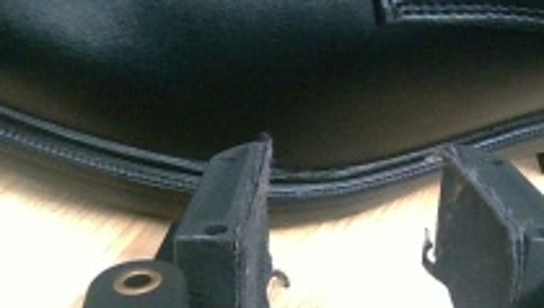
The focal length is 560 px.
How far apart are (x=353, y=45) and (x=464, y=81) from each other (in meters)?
0.03

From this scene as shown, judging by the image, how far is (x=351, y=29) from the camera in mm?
120

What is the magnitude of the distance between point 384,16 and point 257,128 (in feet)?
0.12

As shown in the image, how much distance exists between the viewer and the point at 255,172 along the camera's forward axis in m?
0.09

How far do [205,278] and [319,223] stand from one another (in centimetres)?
8.2

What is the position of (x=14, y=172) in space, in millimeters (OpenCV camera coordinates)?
(-64, 5, 144)

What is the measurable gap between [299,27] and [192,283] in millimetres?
65

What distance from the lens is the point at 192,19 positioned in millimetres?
118

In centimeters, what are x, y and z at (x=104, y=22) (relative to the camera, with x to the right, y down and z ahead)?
(-3.4, -2.7, 11.8)

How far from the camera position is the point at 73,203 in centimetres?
14.2

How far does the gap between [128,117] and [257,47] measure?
0.03 meters

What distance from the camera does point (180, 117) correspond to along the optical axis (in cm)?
12.7

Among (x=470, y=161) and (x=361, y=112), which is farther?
(x=361, y=112)

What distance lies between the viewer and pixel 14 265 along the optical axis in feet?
0.43

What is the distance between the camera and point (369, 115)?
0.437ft

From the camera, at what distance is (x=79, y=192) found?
0.14 metres

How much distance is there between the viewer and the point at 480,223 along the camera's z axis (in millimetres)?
84

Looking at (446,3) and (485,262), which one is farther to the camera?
(446,3)

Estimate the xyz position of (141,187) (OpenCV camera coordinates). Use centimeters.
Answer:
(-2.9, 0.8, 12.7)
